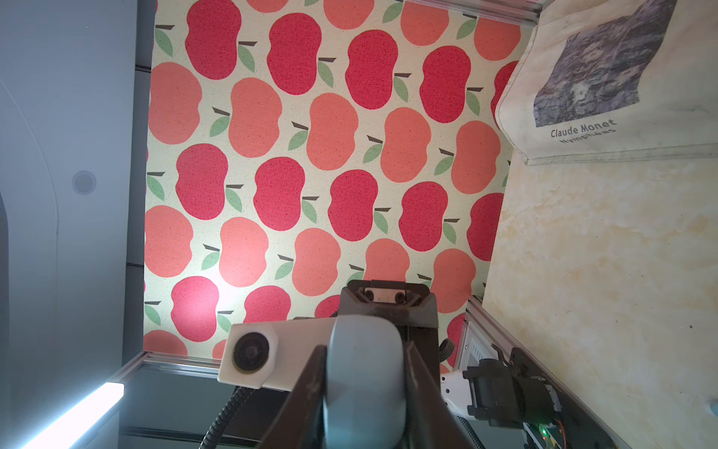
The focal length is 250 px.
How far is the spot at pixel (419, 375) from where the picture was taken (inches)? 3.1 in.
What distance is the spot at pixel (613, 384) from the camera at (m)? 0.347 m.
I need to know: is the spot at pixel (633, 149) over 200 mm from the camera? Yes.
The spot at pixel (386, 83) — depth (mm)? 675 mm.
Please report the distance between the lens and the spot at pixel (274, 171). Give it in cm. 67.8 cm.
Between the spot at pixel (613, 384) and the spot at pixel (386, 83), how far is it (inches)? 27.6 in.
